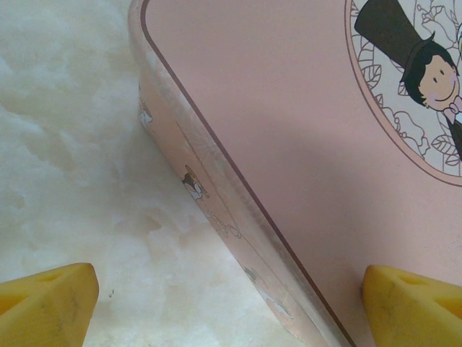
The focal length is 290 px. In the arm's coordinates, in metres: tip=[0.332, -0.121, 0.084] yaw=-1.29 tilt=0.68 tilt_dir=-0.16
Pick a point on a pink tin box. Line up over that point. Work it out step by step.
Pink tin box: at (305, 118)
Where the gripper would land: (186, 254)
Offset right in the image: about 0.022 m
Offset up in the image: about 0.053 m
Image right, in the arm's axes = (cos(yaw), sin(yaw)) = (cos(-1.29), sin(-1.29)) = (0.277, -0.961)
Image up, in the arm's axes = (-sin(yaw), cos(yaw)) = (0.961, 0.277)
Move = offset right * image right + offset up * image up = 0.022 * (0.277, -0.961) + 0.053 * (0.961, 0.277) = (0.057, -0.006) m
New position = tip + move = (0.332, -0.121) + (0.057, -0.006) = (0.389, -0.127) m
Length of the move = sqrt(0.057^2 + (-0.006)^2) = 0.057 m
Lined up already (within 0.02 m)? 0.057 >= 0.02, so no
